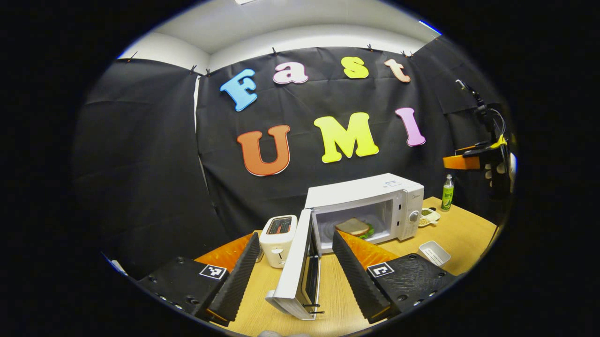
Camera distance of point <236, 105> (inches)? 30.6
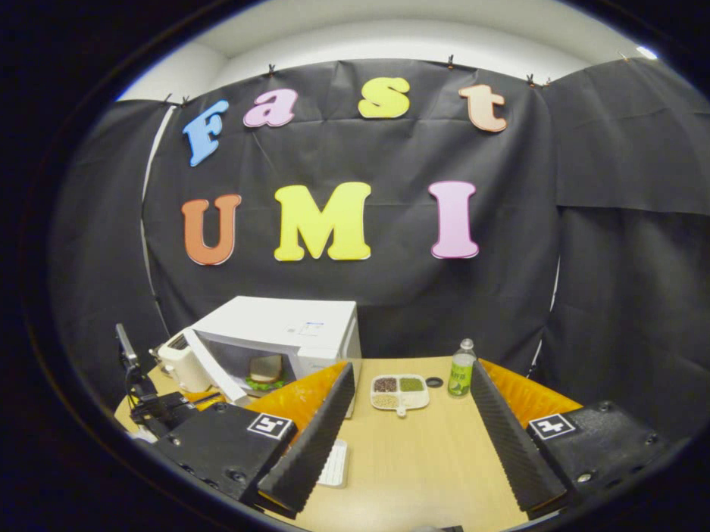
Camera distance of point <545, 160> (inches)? 26.1
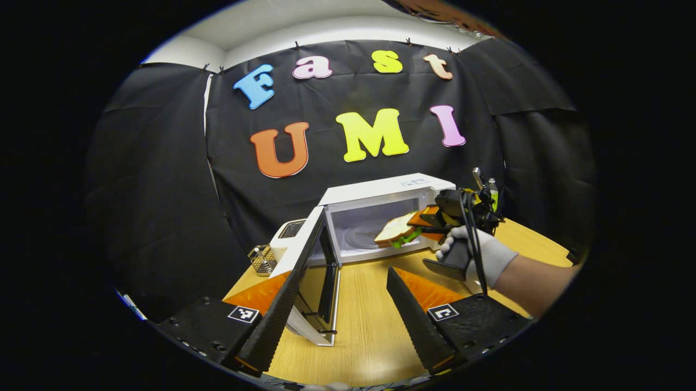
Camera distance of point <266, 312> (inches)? 2.8
